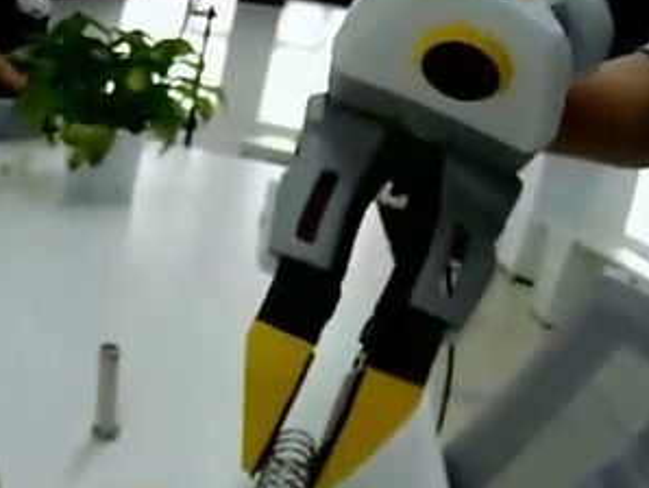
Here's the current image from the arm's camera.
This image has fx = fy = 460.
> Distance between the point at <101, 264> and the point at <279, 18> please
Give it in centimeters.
~466.4 centimeters.
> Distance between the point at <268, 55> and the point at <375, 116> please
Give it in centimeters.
~481.4 centimeters.
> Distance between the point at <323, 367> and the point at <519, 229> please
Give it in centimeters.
~453.1 centimeters.
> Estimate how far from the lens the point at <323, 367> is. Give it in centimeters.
~36.9 centimeters.
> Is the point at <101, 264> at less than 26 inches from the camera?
Yes.
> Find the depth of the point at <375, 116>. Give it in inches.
~6.2 inches.
